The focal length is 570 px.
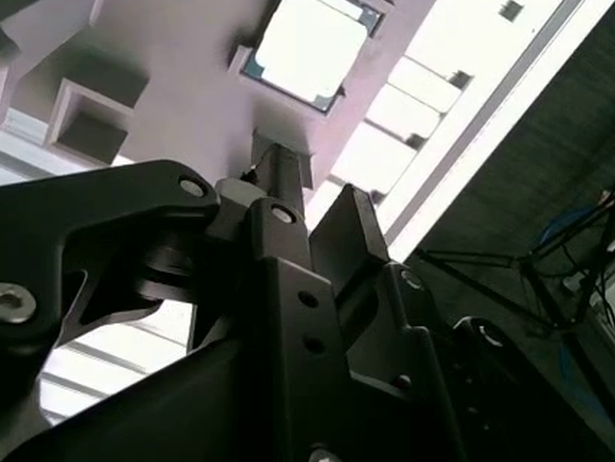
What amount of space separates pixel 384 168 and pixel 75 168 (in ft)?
0.578

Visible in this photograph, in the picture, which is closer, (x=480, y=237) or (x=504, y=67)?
(x=504, y=67)

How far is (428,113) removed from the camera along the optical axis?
0.311m

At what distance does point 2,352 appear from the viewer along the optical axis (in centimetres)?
6.5

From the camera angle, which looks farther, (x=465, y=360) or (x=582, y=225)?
(x=582, y=225)

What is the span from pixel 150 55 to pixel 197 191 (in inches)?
7.37

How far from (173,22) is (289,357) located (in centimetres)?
23.3

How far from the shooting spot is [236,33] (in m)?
0.277

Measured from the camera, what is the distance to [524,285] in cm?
139.4

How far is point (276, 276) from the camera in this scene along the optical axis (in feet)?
0.320

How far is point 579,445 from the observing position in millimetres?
103

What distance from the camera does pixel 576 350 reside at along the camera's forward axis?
1033 millimetres

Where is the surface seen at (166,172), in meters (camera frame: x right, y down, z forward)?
(-0.029, -0.012, 0.115)

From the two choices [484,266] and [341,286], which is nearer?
[341,286]

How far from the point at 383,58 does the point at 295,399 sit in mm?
241

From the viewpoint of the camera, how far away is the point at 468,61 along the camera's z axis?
0.973ft

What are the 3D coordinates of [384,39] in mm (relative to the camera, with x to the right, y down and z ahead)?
(37, -93, 281)
